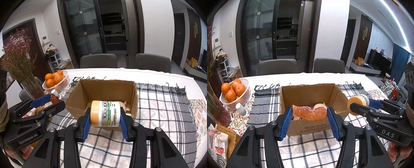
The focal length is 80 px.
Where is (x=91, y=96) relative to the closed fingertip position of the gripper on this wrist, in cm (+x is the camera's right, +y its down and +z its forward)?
(-6.8, 0.2, 27.5)

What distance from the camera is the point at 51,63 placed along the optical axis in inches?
63.73

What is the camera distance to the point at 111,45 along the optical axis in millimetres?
2996

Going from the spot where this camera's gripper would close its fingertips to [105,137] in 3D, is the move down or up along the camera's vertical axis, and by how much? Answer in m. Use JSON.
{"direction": "down", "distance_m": 0.164}

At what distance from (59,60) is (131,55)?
5.420ft

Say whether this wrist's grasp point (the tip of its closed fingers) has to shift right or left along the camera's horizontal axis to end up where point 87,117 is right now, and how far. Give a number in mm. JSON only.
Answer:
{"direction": "left", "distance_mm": 22}

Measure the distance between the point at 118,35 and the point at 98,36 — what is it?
1858mm

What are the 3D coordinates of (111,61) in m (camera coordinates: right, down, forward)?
(0.058, -0.242, 0.665)

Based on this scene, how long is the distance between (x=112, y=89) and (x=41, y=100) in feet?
0.870

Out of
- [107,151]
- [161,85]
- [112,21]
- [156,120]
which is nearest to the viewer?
[107,151]

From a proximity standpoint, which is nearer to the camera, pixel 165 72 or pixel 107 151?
pixel 107 151

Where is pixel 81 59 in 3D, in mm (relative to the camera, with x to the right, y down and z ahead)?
(-239, -297, 744)

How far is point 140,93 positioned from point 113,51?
124.74 inches

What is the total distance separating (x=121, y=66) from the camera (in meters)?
2.158

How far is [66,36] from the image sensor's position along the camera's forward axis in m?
1.303

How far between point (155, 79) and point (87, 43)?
1.494 m

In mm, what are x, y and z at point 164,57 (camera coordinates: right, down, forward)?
(554, -289, 541)

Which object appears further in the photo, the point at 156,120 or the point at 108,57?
the point at 108,57

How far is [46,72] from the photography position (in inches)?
63.35

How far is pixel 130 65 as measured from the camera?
1701mm

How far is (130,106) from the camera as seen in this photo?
36.3 cm

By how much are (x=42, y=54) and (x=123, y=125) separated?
2.135 meters

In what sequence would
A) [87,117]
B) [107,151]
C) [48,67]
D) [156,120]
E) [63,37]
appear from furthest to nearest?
[48,67], [63,37], [156,120], [107,151], [87,117]

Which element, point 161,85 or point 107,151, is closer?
point 107,151

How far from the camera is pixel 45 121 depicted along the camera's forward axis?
79mm

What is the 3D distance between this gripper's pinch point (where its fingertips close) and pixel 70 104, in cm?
19.9

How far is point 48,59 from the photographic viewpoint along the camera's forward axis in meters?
1.533
